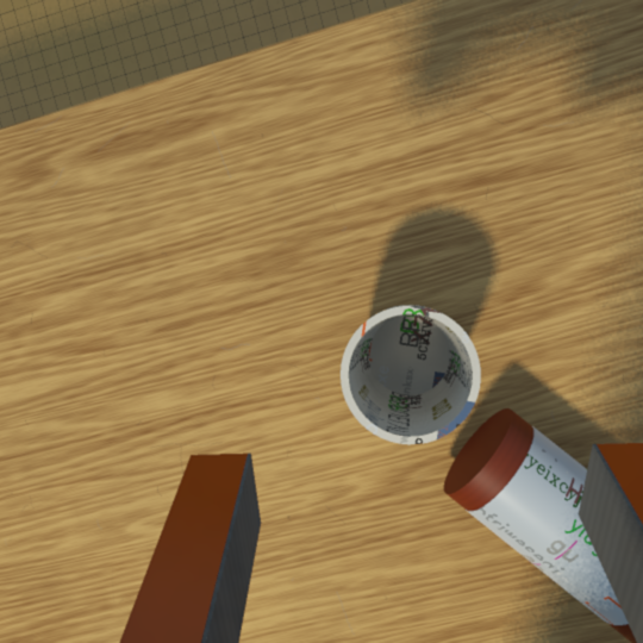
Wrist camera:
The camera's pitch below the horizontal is 81°.
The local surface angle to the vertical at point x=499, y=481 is 88°.
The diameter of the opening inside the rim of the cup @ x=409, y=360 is 5.8 cm.
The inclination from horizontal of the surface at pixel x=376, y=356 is 0°.
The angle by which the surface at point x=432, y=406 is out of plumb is 4°.
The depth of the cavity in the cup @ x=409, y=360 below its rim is 8.2 cm.
